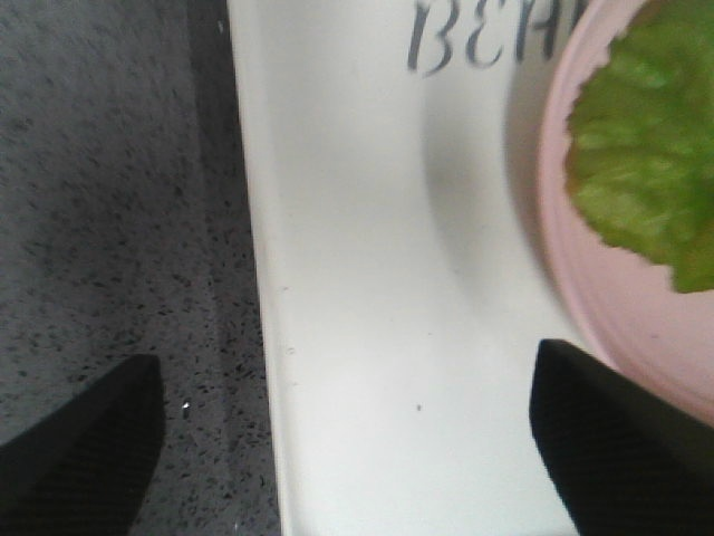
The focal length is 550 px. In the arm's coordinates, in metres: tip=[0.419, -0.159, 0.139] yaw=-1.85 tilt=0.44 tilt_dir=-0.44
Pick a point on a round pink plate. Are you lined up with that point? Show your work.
Round pink plate: pixel (645, 329)
Going straight down, the gripper lands at: (323, 342)
Offset right in the image ≈ 0.113 m
Offset up in the image ≈ 0.006 m
Image right, in the arm's axes = (cos(yaw), sin(yaw)) = (cos(-1.85), sin(-1.85)) = (-0.276, -0.961)
Image up, in the arm's axes = (-sin(yaw), cos(yaw)) = (0.961, -0.276)
Move = offset right · image right + offset up · image up = 0.113 · (-0.276, -0.961) + 0.006 · (0.961, -0.276) = (-0.025, -0.110) m
Goal = tip + move = (0.419, -0.159) + (-0.025, -0.110) = (0.394, -0.269) m
Distance to move = √((-0.025)² + (-0.110)²) = 0.113 m
Lined up (within 0.02 m)? 0.113 ≥ 0.02, so no
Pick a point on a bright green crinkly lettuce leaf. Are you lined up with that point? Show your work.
Bright green crinkly lettuce leaf: pixel (640, 123)
Going straight down, the gripper lands at: (323, 342)
Offset right in the image ≈ 0.107 m
Offset up in the image ≈ 0.077 m
Image right, in the arm's axes = (cos(yaw), sin(yaw)) = (cos(-1.85), sin(-1.85)) = (-0.276, -0.961)
Image up, in the arm's axes = (-sin(yaw), cos(yaw)) = (0.961, -0.276)
Move = offset right · image right + offset up · image up = 0.107 · (-0.276, -0.961) + 0.077 · (0.961, -0.276) = (0.044, -0.124) m
Goal = tip + move = (0.419, -0.159) + (0.044, -0.124) = (0.463, -0.283) m
Distance to move = √(0.044² + (-0.124)²) = 0.132 m
Lined up (within 0.02 m)? 0.132 ≥ 0.02, so no
